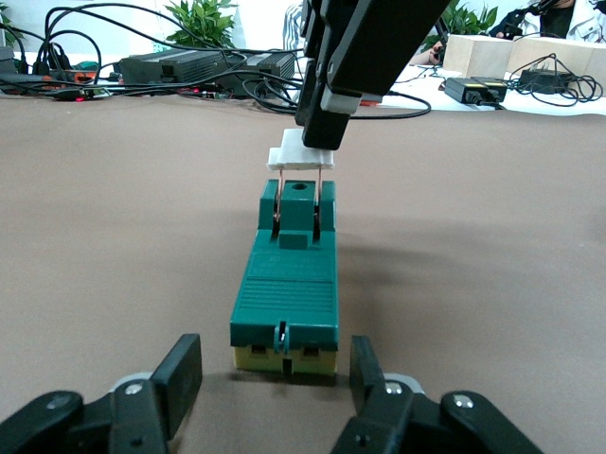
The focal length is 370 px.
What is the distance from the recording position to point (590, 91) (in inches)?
29.19

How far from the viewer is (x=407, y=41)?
15.1cm

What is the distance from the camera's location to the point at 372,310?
0.192m

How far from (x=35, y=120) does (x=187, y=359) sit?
0.520 metres

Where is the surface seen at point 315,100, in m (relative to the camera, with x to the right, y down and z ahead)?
(0.005, -0.068, 0.192)

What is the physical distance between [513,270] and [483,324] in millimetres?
59

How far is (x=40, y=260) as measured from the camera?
0.223 metres

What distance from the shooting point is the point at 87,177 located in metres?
0.334

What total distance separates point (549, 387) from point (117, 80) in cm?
90.4

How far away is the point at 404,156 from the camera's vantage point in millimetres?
396

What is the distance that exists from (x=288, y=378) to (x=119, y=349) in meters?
0.079

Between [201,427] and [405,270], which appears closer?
[201,427]

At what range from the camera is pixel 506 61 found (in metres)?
0.904

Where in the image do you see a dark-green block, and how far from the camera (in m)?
(285, 297), 0.155 m

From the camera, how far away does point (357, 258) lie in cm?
23.1

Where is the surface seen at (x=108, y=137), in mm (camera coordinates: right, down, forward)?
(-235, -111, 434)

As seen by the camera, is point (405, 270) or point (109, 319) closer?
point (109, 319)

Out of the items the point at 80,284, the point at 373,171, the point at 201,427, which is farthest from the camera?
the point at 373,171
